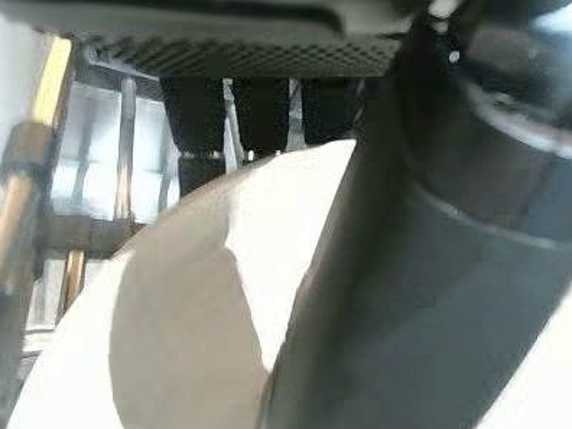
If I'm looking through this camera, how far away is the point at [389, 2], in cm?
5.2 centimeters
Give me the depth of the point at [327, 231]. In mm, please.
70 millimeters
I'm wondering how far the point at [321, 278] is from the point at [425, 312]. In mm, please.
17 millimeters
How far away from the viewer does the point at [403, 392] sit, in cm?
6.8 centimeters
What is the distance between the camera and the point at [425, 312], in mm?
60 millimeters
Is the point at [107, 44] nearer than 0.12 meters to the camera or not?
Yes
